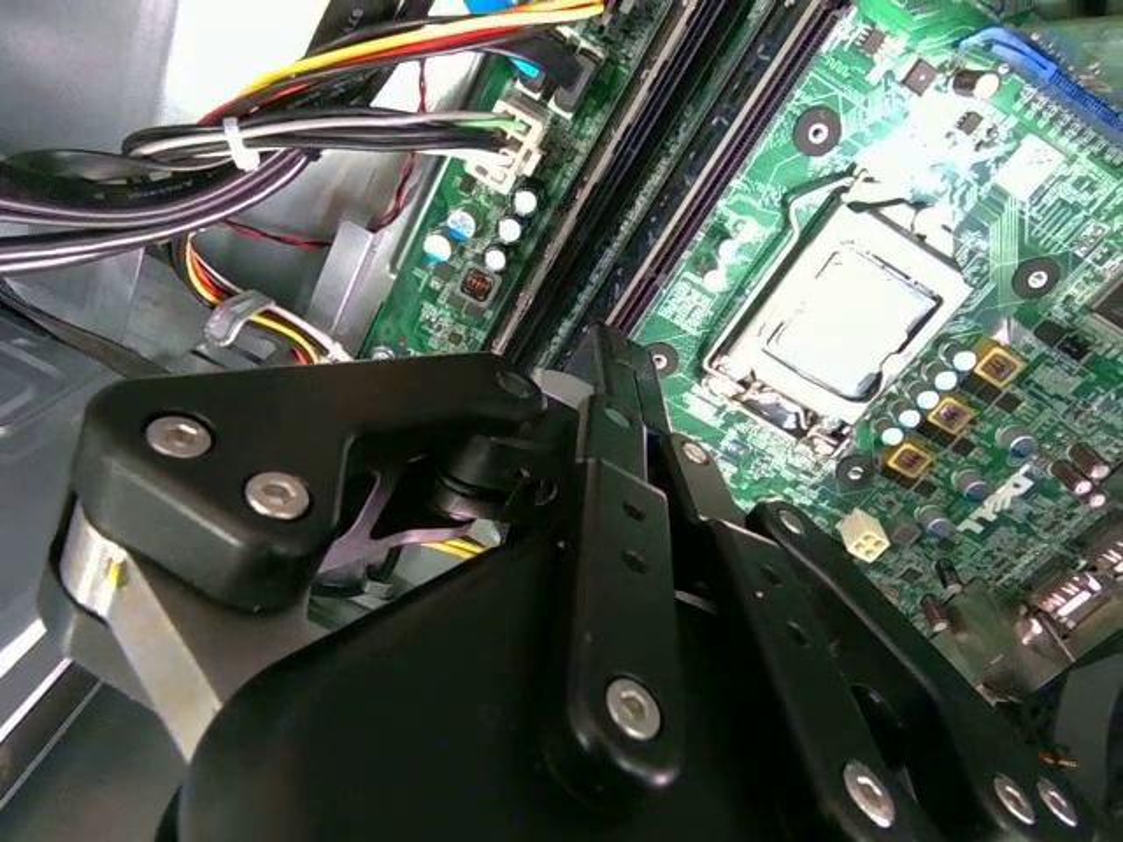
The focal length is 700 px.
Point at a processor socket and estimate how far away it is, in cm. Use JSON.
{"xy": [864, 293], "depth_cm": 19.1}
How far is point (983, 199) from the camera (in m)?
0.181
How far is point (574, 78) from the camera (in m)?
0.152
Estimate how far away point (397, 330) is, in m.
0.213
